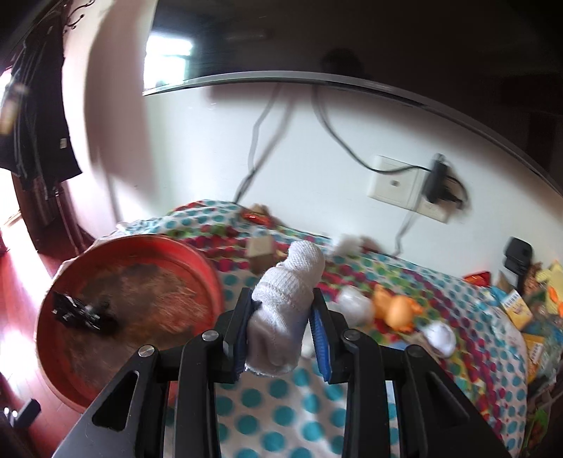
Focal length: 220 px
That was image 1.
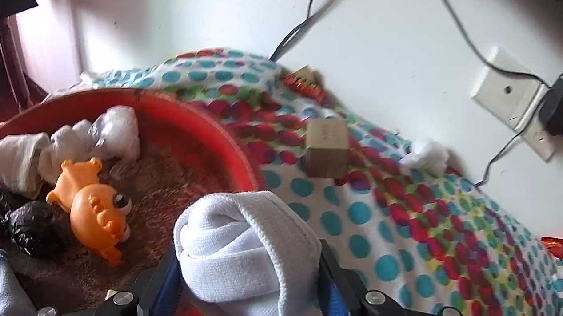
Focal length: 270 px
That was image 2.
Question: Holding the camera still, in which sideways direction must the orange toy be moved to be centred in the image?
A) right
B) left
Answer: A

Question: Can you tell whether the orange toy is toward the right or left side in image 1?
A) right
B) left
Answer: A

